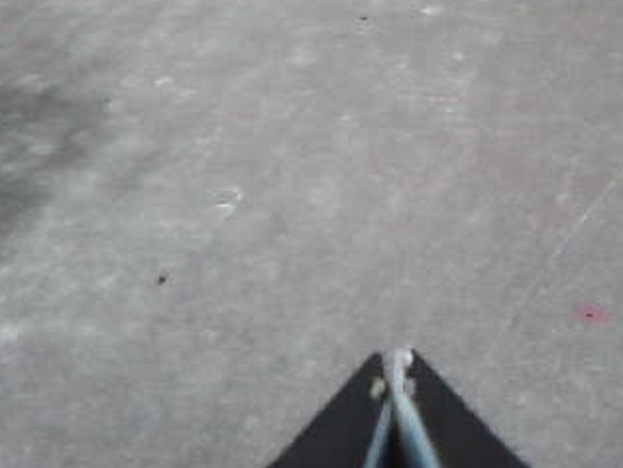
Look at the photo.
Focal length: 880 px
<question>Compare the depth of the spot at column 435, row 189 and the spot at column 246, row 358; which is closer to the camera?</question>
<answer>The spot at column 246, row 358.</answer>
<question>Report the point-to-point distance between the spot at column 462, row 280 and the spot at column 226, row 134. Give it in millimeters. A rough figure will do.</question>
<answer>Approx. 154 millimetres.</answer>
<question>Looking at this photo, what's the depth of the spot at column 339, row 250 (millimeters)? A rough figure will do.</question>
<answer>Approx. 341 millimetres.</answer>
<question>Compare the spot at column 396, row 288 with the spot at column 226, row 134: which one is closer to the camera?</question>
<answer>The spot at column 396, row 288.</answer>
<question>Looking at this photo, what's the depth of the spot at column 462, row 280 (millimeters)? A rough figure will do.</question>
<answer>Approx. 317 millimetres.</answer>
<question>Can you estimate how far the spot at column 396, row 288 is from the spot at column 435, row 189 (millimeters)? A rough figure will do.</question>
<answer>Approx. 62 millimetres.</answer>
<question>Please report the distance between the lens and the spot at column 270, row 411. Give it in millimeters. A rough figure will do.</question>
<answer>Approx. 283 millimetres.</answer>
